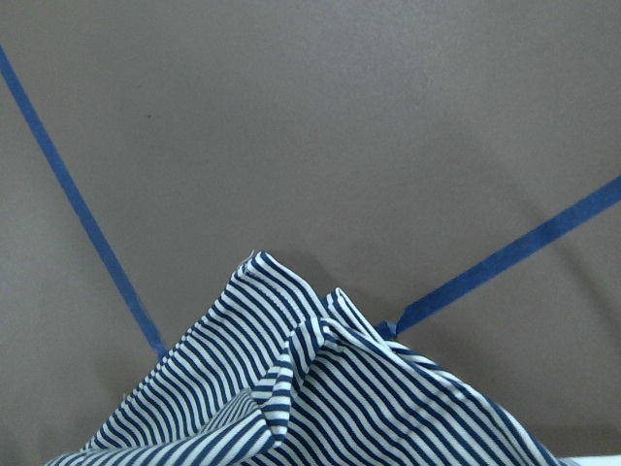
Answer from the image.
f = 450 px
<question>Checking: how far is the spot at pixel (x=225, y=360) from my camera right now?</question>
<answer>25.7 cm</answer>
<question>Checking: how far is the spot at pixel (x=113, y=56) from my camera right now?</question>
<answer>28.9 cm</answer>
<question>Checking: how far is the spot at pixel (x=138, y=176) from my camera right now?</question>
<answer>28.2 cm</answer>
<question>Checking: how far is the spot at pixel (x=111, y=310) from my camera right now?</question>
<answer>28.4 cm</answer>
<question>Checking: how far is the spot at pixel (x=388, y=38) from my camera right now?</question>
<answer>24.2 cm</answer>
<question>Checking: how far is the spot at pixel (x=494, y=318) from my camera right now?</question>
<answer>22.3 cm</answer>
